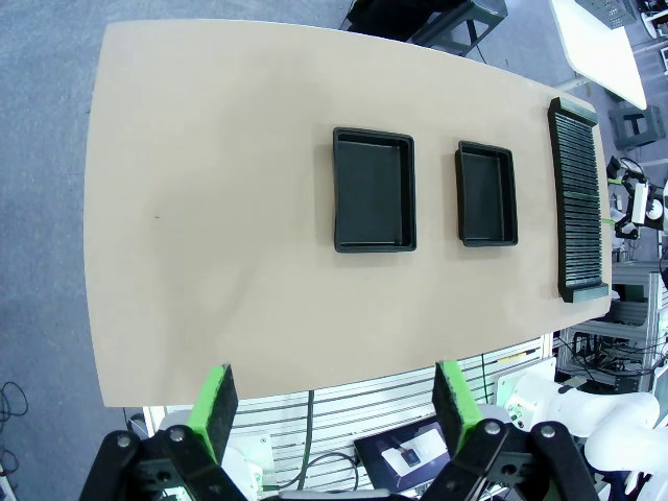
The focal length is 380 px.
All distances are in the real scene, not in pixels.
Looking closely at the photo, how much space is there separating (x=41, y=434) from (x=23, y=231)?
843 millimetres

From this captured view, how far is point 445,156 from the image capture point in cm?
64.6

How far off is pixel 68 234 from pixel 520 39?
8.849 ft

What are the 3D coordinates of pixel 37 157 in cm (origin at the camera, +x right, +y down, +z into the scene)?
(-114.1, -38.0, 108.7)

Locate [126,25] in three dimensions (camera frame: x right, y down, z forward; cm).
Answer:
(-32.6, -36.3, 44.9)

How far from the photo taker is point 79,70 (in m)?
1.13

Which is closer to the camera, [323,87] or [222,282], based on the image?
[222,282]

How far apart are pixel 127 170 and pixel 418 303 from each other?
1.657 feet

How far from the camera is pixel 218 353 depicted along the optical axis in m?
0.52

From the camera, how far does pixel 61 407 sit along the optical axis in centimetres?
113.2

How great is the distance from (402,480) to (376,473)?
57 millimetres

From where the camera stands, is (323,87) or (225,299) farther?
(323,87)

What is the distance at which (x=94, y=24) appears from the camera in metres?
1.12

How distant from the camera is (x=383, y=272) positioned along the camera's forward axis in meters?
0.61

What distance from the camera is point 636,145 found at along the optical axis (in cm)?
213.1

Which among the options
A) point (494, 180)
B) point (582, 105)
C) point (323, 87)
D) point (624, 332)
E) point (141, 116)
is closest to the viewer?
point (141, 116)

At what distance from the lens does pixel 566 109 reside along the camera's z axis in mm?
722

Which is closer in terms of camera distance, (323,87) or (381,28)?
(323,87)

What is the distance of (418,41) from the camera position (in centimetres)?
161.2

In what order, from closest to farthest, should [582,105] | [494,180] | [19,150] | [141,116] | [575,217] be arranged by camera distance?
[141,116], [494,180], [575,217], [582,105], [19,150]

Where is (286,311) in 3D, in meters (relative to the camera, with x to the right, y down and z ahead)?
(-0.070, 0.082, 0.550)

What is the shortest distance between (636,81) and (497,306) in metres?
1.18

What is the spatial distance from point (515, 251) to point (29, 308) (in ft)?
5.23
